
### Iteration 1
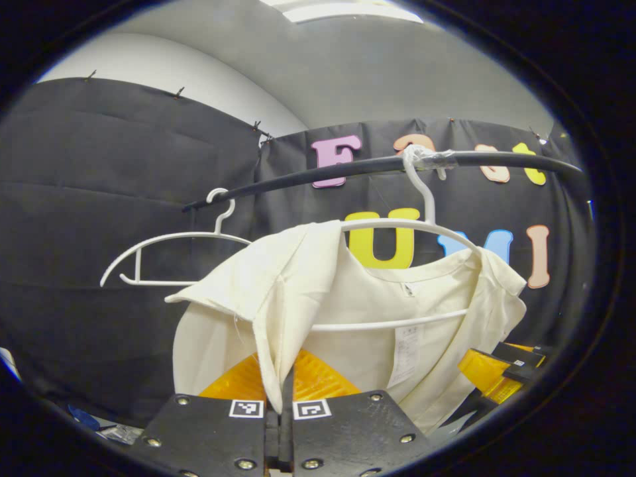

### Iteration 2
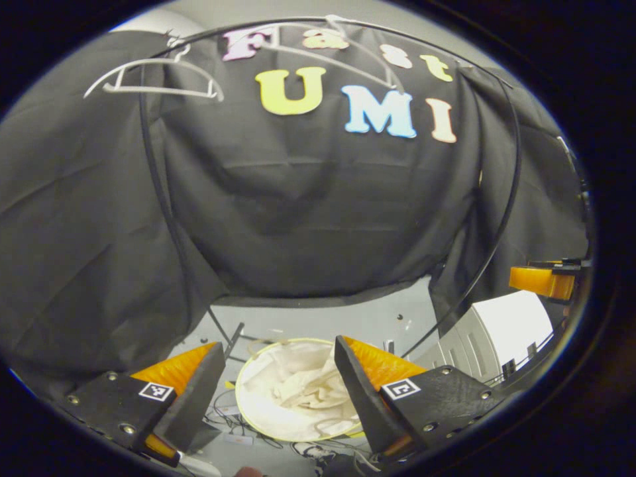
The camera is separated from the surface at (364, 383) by 3.3 inches.
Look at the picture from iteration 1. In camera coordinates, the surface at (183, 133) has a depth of 30.7 inches.
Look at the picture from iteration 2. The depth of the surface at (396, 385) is 2.8 inches.
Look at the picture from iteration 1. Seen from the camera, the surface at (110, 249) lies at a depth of 18.4 inches.
